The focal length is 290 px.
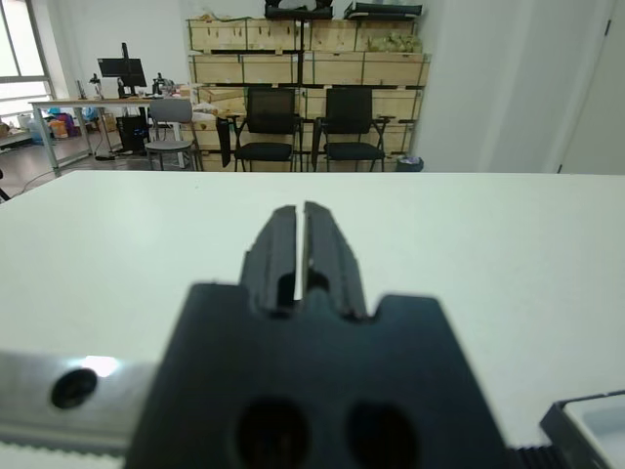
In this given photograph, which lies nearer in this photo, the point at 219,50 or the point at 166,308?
the point at 166,308

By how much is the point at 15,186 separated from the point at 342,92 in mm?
3052

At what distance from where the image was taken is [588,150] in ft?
6.627

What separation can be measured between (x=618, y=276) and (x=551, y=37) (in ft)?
8.947

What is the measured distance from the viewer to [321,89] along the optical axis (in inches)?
101.98

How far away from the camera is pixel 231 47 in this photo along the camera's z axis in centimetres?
268.6

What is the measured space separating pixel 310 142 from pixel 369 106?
606 millimetres

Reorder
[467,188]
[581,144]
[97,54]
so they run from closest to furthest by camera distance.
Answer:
[467,188] → [581,144] → [97,54]

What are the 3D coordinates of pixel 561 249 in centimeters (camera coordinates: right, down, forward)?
(31.8, 1.6, 34.0)

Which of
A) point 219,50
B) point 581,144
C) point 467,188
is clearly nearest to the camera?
point 467,188

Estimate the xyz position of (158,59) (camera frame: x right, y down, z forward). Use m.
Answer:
(-1.554, -2.012, 3.262)

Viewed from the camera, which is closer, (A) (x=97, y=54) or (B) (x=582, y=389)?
(B) (x=582, y=389)

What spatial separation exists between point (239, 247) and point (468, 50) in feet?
9.026

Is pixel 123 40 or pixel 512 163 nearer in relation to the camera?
pixel 512 163

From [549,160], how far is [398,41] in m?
1.611

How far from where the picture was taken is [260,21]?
2.577 m

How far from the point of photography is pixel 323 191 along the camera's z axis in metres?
0.527

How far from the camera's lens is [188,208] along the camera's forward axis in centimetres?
45.5

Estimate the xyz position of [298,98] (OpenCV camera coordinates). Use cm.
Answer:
(2.7, -126.3, 263.9)

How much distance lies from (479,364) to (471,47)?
9.210 feet

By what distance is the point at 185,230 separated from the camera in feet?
1.269

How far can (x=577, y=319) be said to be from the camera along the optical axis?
0.239m

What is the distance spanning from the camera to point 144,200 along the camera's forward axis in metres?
0.484
